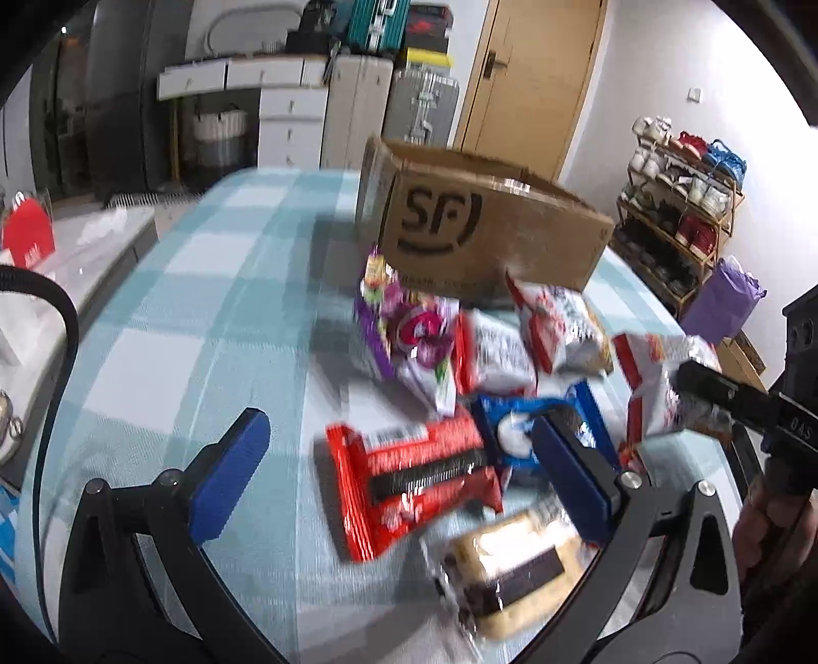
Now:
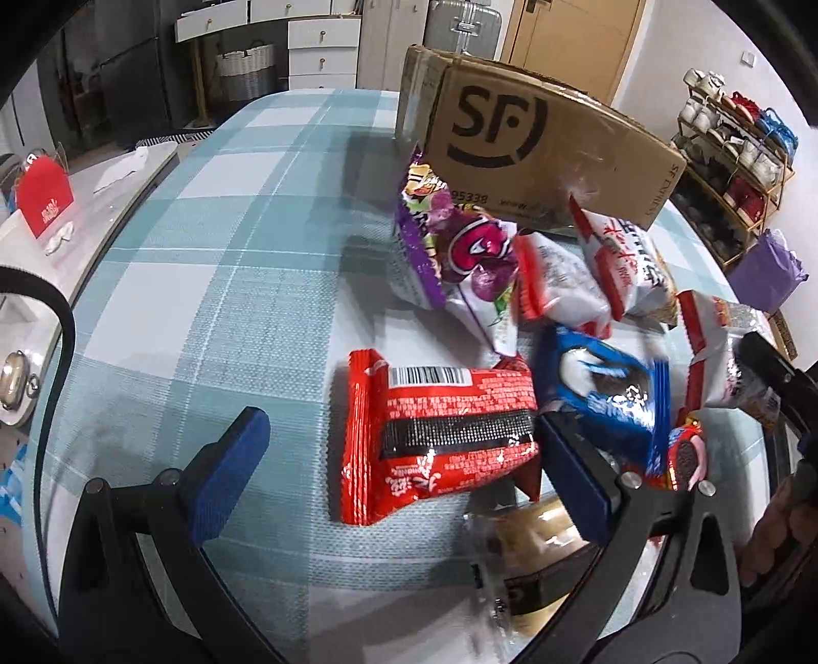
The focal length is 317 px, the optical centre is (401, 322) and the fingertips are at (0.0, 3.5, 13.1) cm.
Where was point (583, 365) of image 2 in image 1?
[516, 428]
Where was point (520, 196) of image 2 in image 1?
[461, 277]
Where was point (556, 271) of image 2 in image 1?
[485, 350]
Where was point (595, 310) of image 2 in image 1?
[521, 381]
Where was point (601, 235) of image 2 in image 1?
[533, 304]
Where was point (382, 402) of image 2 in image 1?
[362, 464]
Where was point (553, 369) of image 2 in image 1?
[489, 433]
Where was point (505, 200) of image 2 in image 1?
[449, 281]
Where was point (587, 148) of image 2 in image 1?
[520, 230]
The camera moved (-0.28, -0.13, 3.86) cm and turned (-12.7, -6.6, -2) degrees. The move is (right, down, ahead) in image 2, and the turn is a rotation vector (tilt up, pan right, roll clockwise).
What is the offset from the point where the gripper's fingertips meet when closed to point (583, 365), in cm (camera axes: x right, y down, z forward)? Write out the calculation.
In image 1: (516, 428)
Lens distortion: too large to triangulate
Depth ≈ 13.8 cm
Right of the camera ≈ 9.1 cm
Down from the camera ≈ 2.1 cm
From the fingertips = (right, down, depth) − fingertips = (9.1, 2.1, 13.8) − (0.0, 3.5, 13.1) = (9.1, -1.4, 0.7) cm
Is that point where the fingertips would close? no
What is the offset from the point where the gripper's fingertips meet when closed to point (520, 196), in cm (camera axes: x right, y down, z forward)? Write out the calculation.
In image 1: (461, 277)
Lens distortion: too large to triangulate
Depth ≈ 20.5 cm
Right of the camera ≈ 8.6 cm
Down from the camera ≈ -9.1 cm
From the fingertips = (right, down, depth) − fingertips = (8.6, -9.1, 20.5) − (0.0, 3.5, 13.1) = (8.6, -12.6, 7.4) cm
Is that point where the fingertips would close? no
